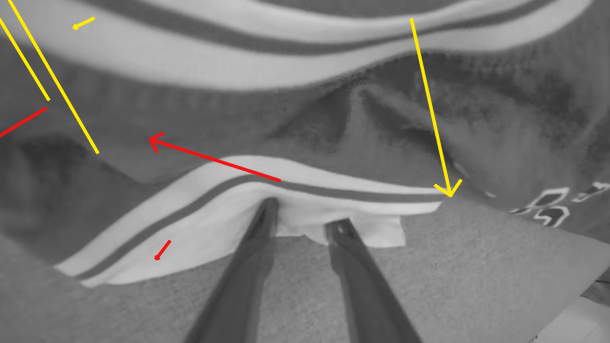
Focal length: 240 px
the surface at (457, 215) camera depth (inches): 4.5
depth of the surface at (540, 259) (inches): 5.6
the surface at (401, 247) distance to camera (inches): 4.2
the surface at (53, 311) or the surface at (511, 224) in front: surface at (53, 311)
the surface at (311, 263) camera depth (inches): 3.8
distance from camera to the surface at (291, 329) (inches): 3.9
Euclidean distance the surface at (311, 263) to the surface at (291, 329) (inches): 1.2
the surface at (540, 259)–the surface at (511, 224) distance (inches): 1.8
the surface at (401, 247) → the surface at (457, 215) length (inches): 1.3
